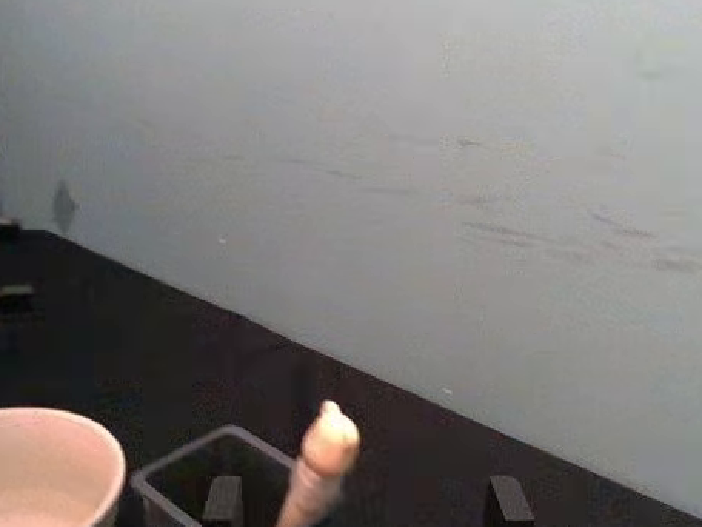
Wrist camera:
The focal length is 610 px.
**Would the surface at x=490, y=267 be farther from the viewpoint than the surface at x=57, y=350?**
no

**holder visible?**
yes

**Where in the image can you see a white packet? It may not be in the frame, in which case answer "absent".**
absent

